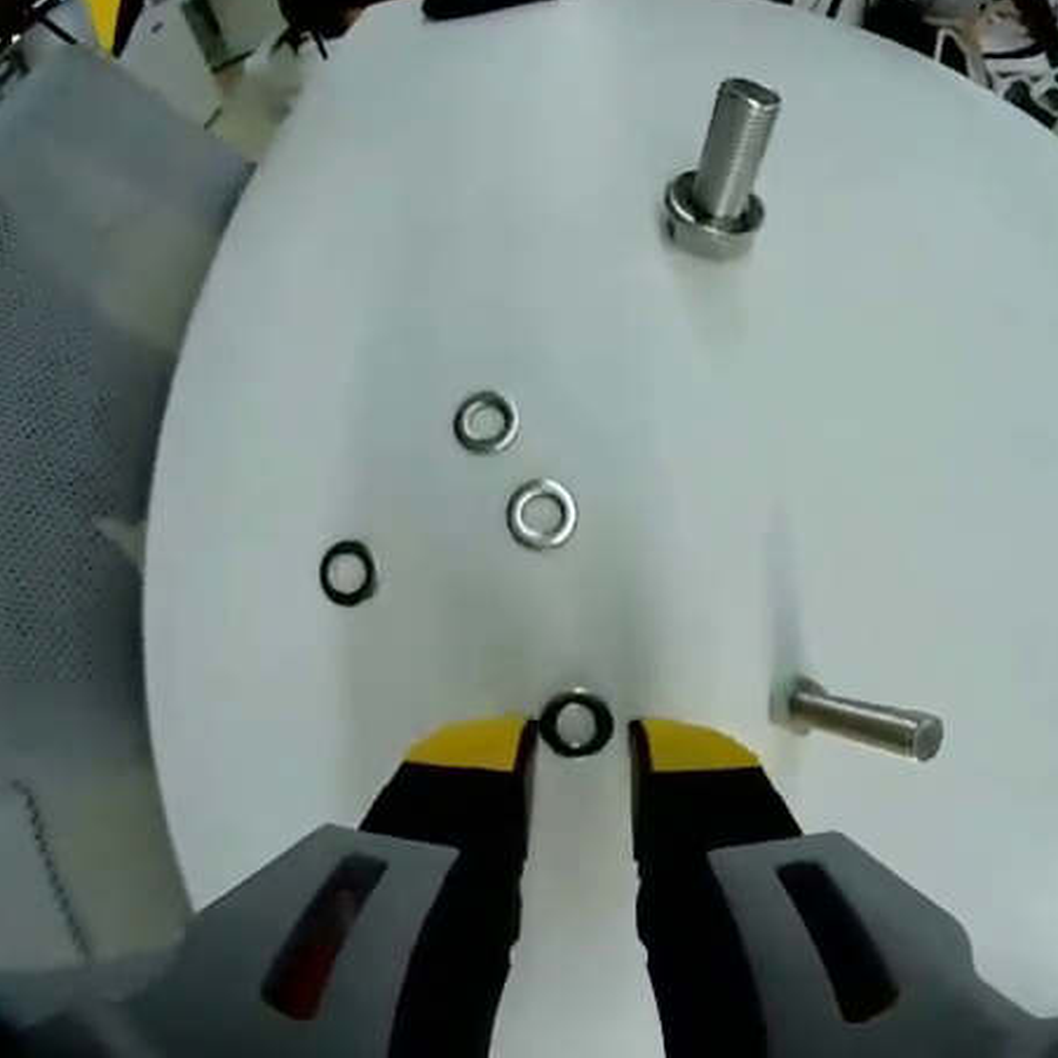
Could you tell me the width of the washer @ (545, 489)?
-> 1.8 centimetres
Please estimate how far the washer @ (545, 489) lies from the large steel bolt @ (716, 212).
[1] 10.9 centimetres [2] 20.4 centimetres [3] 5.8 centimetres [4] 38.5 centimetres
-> [1] 10.9 centimetres
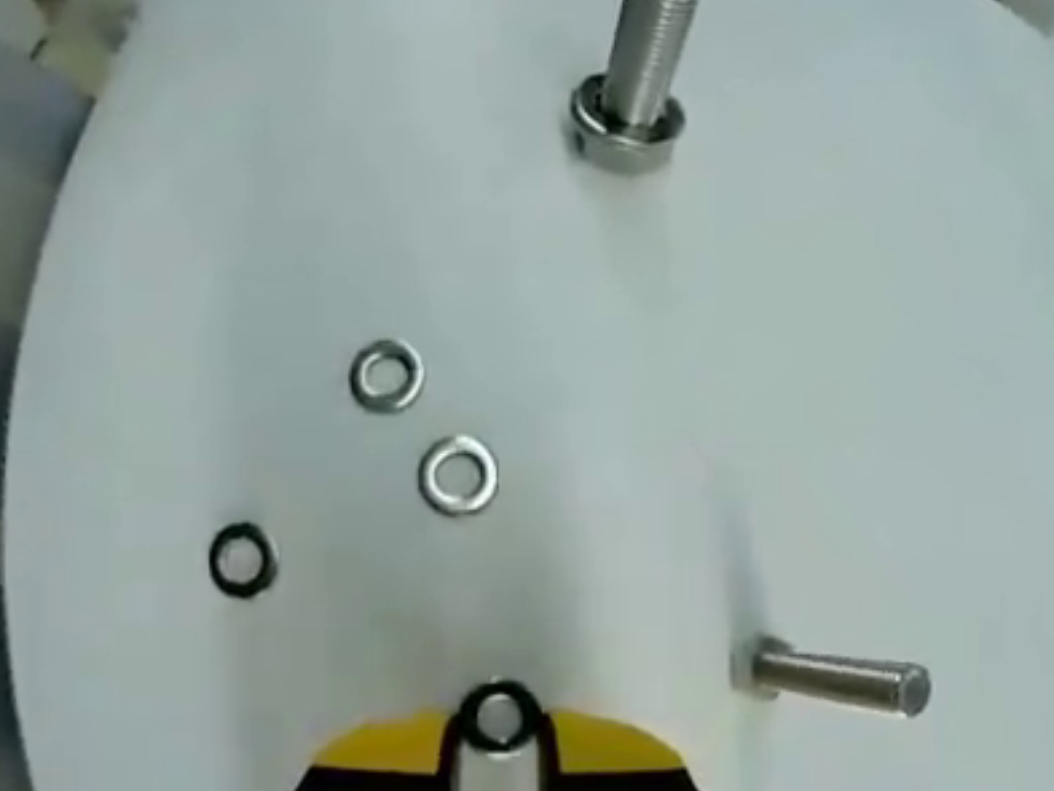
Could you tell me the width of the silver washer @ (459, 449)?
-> 1.8 centimetres
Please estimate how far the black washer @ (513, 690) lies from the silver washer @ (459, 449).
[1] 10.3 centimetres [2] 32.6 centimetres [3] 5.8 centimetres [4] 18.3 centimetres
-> [3] 5.8 centimetres
